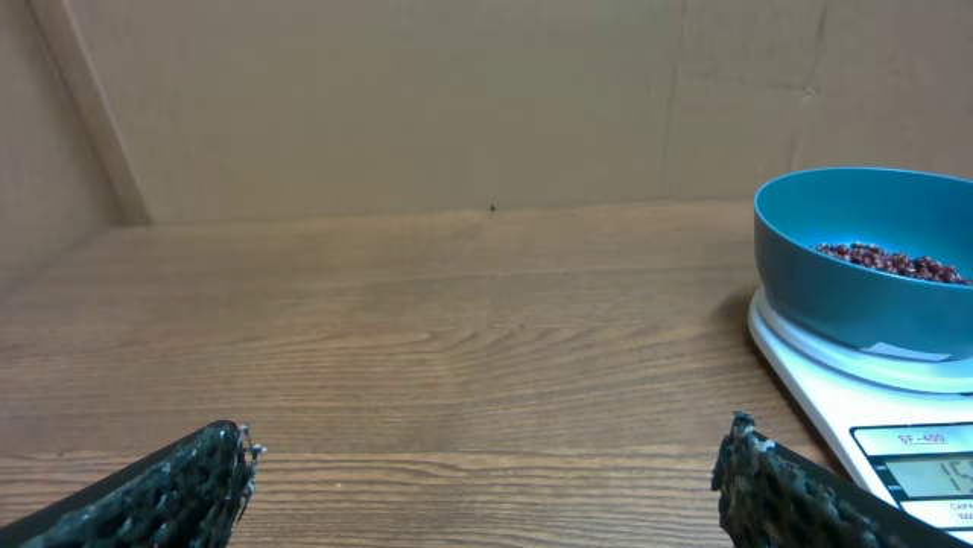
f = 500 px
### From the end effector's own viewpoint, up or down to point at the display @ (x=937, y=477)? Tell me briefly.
Nudge it down.

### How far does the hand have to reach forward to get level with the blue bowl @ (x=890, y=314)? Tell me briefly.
Close to 6.1 inches.

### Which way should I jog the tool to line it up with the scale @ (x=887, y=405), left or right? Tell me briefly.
Right, I think.

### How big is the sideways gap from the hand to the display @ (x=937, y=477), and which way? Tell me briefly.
Maybe 8.8 inches right.

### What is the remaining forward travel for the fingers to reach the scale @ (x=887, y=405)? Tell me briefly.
Looks like 5.7 inches.

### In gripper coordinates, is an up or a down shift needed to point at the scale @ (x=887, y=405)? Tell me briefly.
You'd move down.

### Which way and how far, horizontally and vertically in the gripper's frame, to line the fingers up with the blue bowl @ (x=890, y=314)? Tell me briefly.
You'd move 8.4 inches right and 2.4 inches down.

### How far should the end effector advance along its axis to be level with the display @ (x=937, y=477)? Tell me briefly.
Looks like 4.1 inches.

